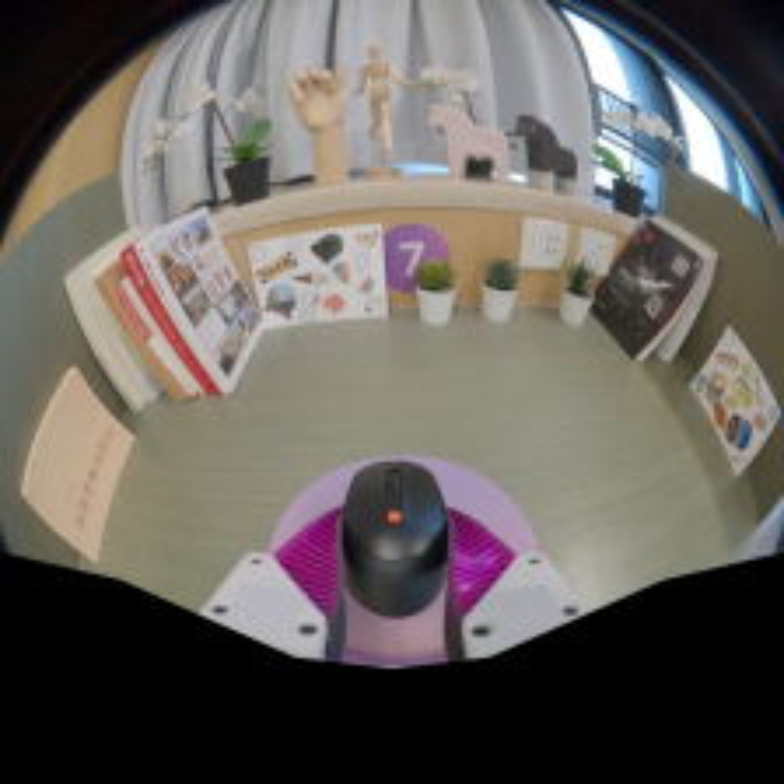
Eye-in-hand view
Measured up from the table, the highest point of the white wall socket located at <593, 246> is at 0.160 m.
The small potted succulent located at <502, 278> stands 0.094 m high.
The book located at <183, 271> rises 0.225 m from the table.
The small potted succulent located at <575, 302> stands 0.099 m high.
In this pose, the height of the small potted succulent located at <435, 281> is 0.092 m.
